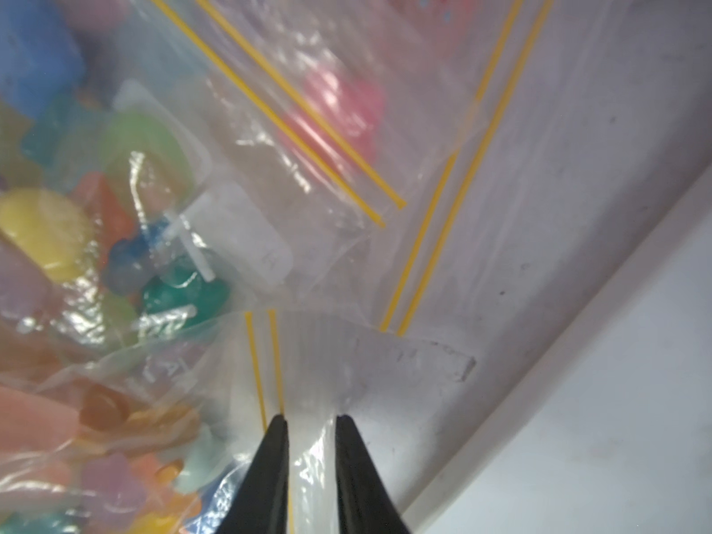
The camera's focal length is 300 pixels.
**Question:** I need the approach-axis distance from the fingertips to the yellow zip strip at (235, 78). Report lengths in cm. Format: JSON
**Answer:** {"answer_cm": 0.7}

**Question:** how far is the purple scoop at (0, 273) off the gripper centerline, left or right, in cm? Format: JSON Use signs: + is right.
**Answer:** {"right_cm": -7.1}

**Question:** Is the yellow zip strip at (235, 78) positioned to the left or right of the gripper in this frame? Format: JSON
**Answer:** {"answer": "left"}

